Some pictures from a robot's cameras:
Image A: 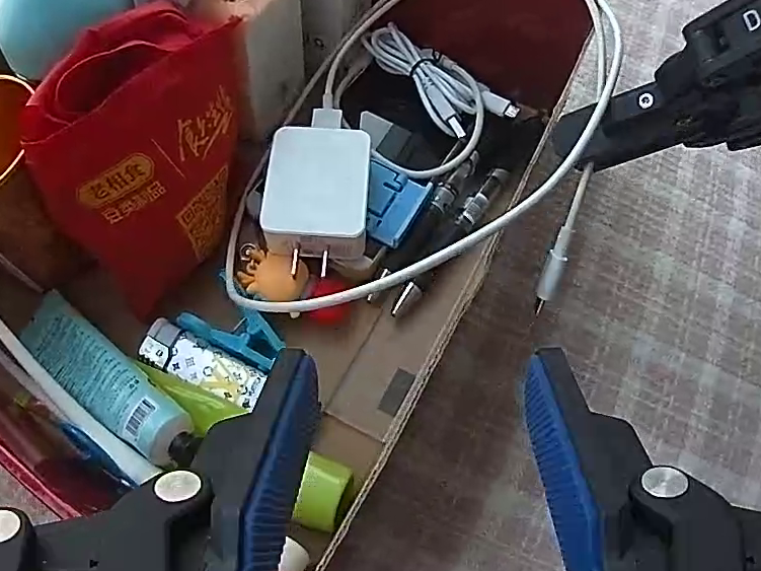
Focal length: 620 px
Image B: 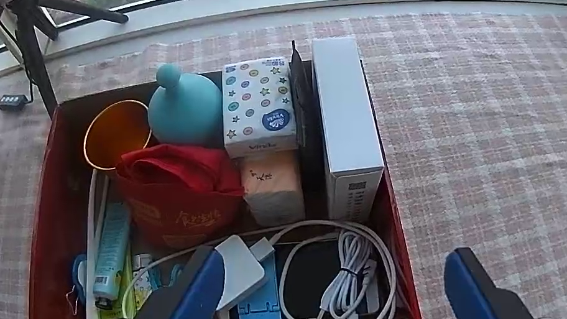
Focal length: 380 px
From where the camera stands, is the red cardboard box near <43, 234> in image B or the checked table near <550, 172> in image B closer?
the red cardboard box
